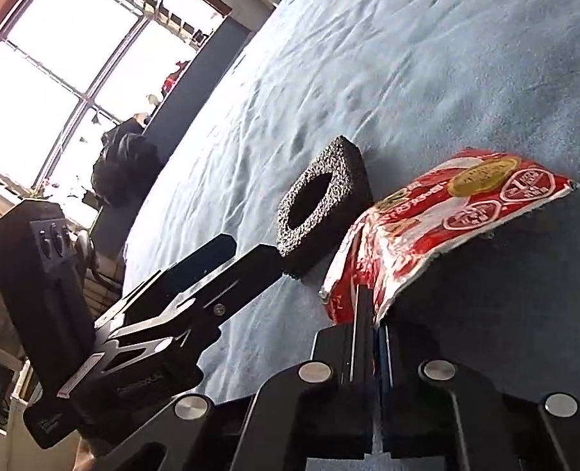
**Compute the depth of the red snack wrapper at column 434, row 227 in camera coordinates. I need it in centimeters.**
11.1

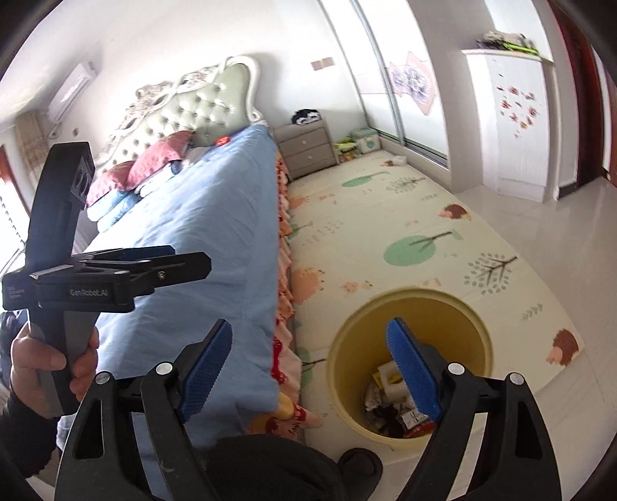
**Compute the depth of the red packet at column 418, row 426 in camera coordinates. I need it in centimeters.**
38.9

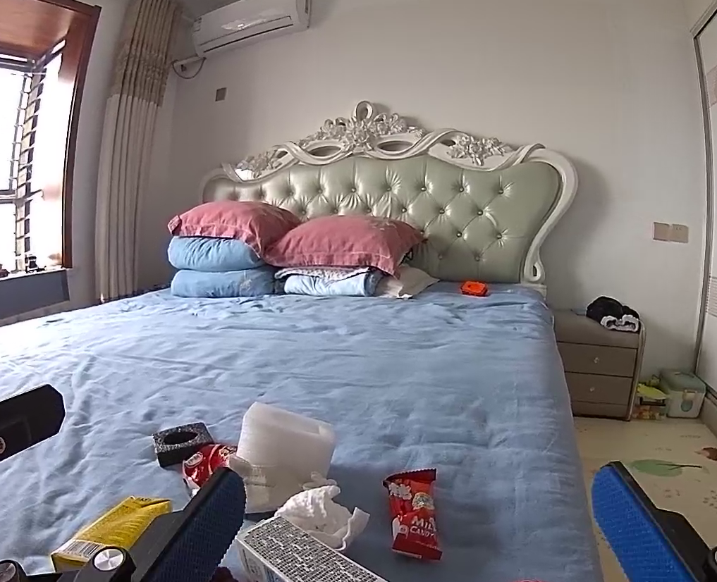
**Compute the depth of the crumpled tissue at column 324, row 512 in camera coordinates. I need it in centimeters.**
27.2

